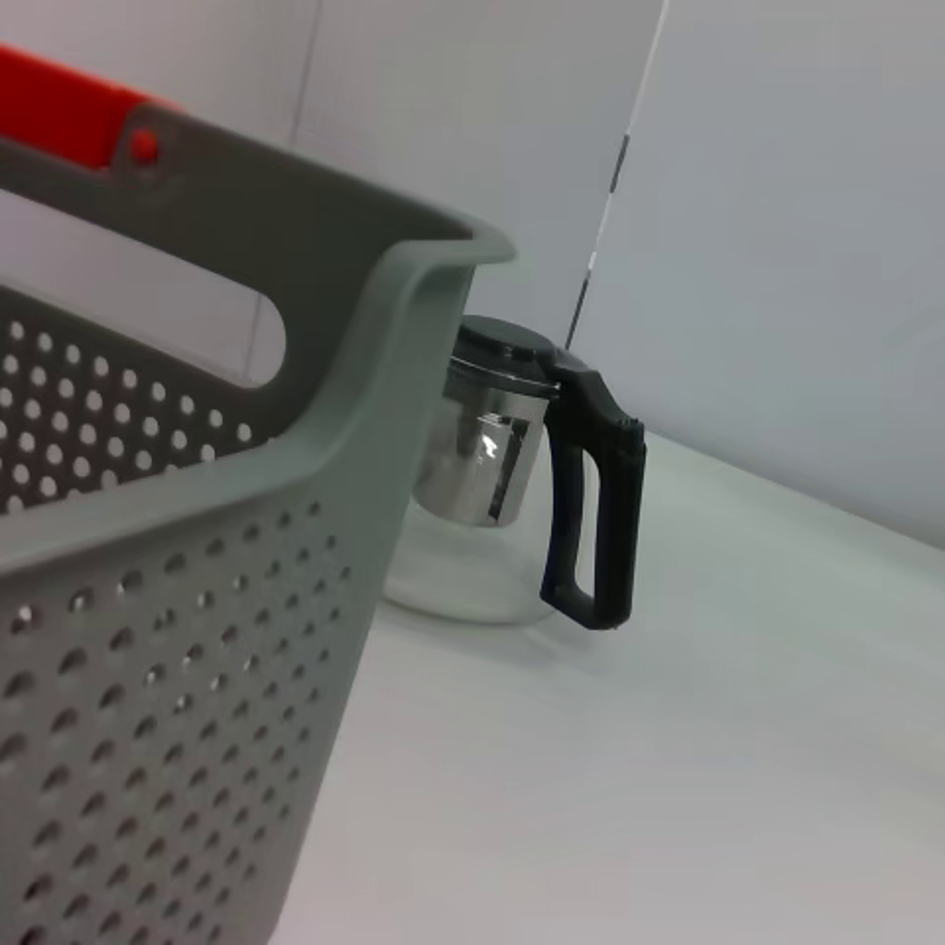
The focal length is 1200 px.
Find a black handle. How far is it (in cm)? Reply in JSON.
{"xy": [587, 422], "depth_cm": 48.7}
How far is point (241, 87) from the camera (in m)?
0.531
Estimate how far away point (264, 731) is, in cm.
24.9
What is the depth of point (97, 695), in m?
0.188
